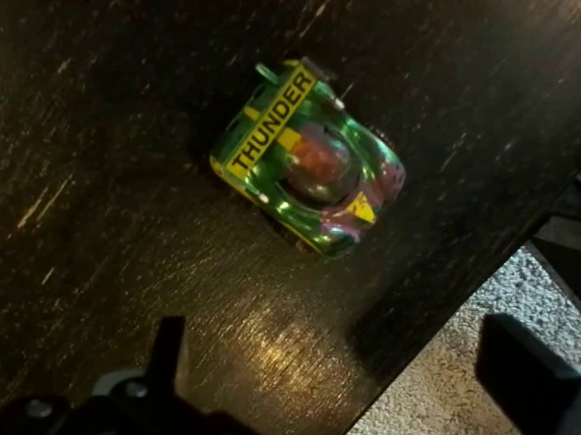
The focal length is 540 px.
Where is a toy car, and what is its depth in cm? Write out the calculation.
Position in the image: (297, 156)
Edges: (245, 104), (382, 209)
Span in the image = sqrt((382 - 245)^2 + (209 - 104)^2) = 173 px
Physical span: about 7.1 cm
Distance = focal length * physical span / span in the image = 540 * 7.1 / 173 = 22.2 cm
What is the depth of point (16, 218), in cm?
24.2
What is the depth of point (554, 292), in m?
0.75
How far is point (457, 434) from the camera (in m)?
0.79
